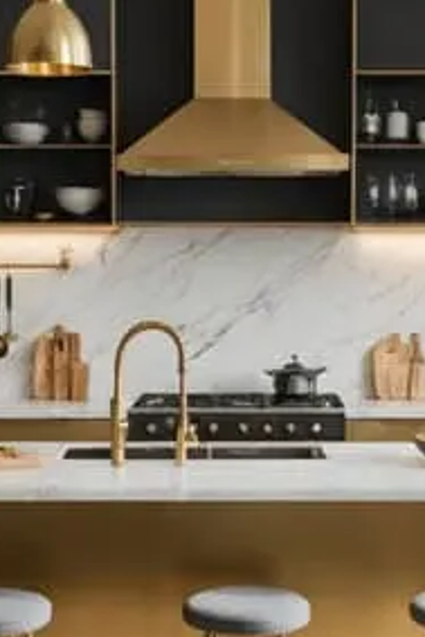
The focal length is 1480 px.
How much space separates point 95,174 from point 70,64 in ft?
7.35

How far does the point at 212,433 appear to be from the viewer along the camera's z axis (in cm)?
537

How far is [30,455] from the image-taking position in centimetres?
412

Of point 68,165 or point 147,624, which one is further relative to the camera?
point 68,165

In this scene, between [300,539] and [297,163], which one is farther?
[297,163]

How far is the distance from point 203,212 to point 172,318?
46 cm

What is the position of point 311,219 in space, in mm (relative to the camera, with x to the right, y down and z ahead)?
(405, -405, 6045)

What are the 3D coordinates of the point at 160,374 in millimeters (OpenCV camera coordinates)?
(-214, 232, 6139)

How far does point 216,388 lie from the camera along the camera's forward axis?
20.1 ft

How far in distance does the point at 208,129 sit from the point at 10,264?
1.11 m

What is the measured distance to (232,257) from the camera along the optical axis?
6127 mm

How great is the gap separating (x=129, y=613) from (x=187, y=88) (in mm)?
2604

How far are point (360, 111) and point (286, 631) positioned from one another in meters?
2.90

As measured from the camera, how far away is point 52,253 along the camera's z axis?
6.14 metres

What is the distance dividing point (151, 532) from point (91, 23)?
251 centimetres

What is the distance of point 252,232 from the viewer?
611cm

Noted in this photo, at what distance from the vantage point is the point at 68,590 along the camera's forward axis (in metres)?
4.05

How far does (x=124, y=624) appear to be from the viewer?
406 centimetres

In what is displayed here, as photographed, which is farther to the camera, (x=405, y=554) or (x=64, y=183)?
(x=64, y=183)

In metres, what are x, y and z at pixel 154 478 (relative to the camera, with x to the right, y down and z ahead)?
(-0.15, 0.41, 3.82)

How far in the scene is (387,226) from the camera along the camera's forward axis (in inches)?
230
